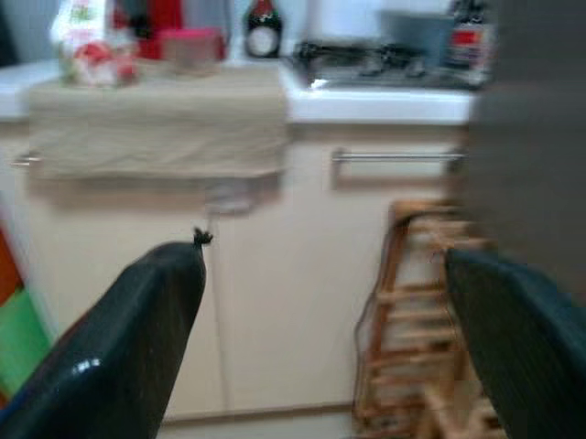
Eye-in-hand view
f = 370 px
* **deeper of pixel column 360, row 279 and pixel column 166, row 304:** Pixel column 360, row 279.
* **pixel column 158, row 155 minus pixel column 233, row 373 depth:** -10.9 in.
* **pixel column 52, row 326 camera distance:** 26.6 in.
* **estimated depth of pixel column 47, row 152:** 19.4 in.
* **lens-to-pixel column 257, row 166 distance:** 21.3 in.
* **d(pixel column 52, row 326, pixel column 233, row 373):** 14.0 in.
